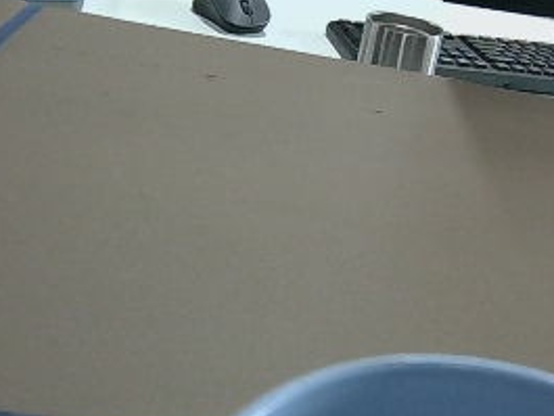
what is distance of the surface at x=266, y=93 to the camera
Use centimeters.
About 56.6 cm.
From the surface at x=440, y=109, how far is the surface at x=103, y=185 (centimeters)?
That's roughly 24.3 cm.
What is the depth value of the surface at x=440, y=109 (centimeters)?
Roughly 58.9 cm.
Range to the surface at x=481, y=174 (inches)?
The depth is 20.0 in.
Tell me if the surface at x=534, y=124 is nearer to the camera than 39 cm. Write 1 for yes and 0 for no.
0
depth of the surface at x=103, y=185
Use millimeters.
Somewhere near 429 mm.
